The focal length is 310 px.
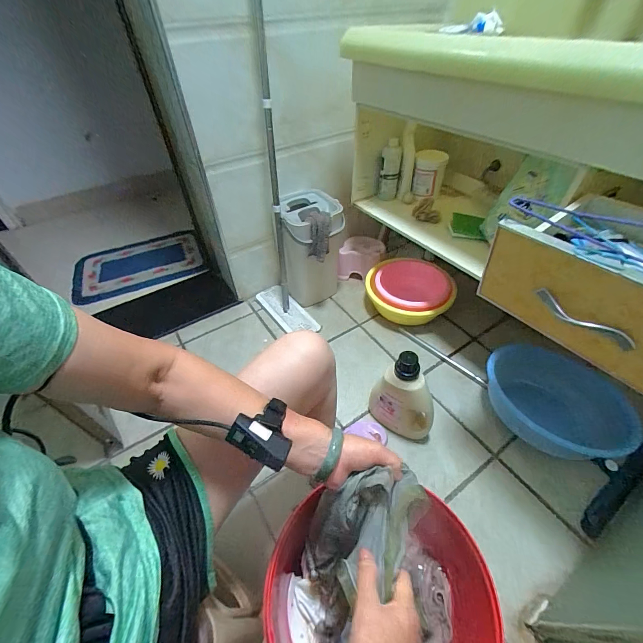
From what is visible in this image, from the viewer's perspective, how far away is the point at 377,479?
1.226 feet

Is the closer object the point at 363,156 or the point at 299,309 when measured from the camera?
the point at 363,156

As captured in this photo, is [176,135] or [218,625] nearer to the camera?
[218,625]

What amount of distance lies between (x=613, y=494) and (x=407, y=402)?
1.887ft

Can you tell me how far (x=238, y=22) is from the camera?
75.0 cm

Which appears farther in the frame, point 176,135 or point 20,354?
point 176,135

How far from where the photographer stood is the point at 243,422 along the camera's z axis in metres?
0.343

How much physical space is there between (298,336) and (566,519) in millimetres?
814

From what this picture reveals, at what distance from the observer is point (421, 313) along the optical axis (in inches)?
43.60

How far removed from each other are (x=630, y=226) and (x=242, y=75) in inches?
35.85

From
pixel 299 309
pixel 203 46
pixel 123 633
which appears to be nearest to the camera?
pixel 123 633

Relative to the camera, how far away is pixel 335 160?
1.189 metres

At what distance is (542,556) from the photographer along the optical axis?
705mm

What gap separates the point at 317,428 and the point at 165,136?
1160mm

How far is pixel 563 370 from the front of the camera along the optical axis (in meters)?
0.912

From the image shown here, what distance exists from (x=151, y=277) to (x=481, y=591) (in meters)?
1.545

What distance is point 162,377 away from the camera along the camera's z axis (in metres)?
0.358

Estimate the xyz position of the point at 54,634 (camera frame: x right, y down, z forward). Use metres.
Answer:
(-0.183, 0.215, 0.214)

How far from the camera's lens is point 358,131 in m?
1.048

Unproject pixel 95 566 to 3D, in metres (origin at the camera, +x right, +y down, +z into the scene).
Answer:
(-0.202, 0.220, 0.280)

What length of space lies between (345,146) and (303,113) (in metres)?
0.201

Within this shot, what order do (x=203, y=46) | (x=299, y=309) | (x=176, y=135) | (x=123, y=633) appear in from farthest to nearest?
(x=299, y=309) → (x=176, y=135) → (x=203, y=46) → (x=123, y=633)

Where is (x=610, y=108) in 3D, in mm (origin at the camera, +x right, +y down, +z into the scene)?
(534, -394, 577)
